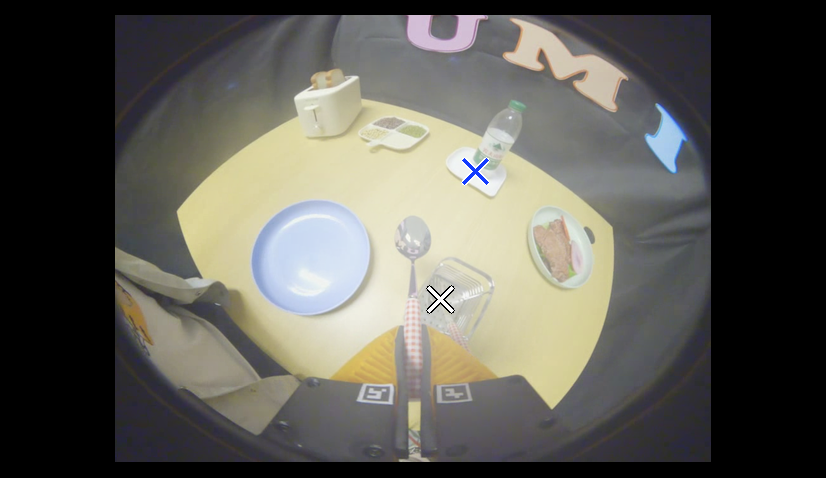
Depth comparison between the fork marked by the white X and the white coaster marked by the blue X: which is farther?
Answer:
the white coaster
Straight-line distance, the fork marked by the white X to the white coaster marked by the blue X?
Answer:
319 mm
